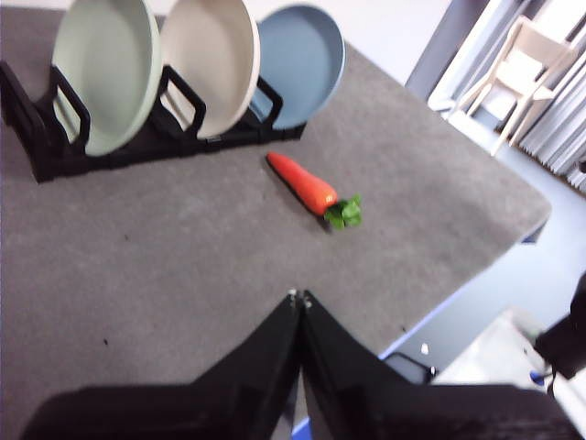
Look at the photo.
Is the tool tip left of the rack at (56, 156)? True or false? -> False
hmm, the carrot at (316, 192)... left of my hand or right? -> right
how far ahead along the gripper direction is the rack at (56, 156)
Measure in inches. Leave out the unit. -> 13.5
Along the gripper's pointing direction, how far is the fingertip plane from the carrot at (316, 192) (inches)? Leave out the unit. -> 17.1
